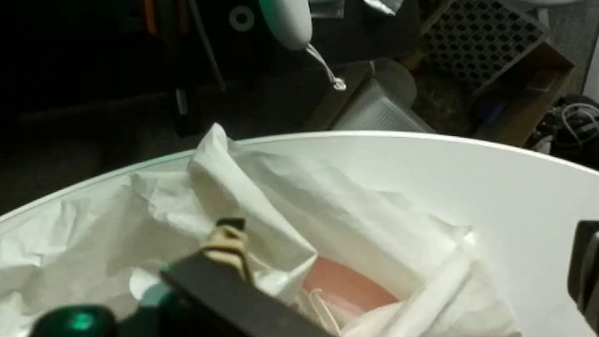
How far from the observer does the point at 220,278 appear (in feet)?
0.373

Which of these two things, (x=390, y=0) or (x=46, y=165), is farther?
(x=46, y=165)

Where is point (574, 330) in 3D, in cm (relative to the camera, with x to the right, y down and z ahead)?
(17.0, 10.1, 38.1)

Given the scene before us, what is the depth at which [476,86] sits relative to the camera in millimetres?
1172

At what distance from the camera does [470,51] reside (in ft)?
3.741

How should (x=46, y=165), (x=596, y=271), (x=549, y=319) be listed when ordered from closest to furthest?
(x=596, y=271) → (x=549, y=319) → (x=46, y=165)

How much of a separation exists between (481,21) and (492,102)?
16.9 cm

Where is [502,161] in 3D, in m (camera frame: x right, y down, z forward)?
(0.121, -0.004, 0.363)

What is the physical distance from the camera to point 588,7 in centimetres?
125.9

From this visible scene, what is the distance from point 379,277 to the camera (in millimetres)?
337

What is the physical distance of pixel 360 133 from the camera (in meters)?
0.355

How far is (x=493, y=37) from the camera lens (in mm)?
1104

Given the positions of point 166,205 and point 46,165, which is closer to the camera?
point 166,205

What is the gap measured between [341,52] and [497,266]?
0.607 feet

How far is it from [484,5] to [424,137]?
82.0cm

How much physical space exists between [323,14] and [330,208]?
173 millimetres

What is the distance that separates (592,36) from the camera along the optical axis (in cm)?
126.7

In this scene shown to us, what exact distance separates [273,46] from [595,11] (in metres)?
1.067

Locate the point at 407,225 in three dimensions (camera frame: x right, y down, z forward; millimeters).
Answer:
(57, 30, 322)

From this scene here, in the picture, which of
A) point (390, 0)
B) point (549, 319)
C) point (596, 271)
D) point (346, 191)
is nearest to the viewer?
point (596, 271)

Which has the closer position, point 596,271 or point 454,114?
point 596,271

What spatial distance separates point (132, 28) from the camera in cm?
43.2

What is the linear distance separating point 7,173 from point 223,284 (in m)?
1.271
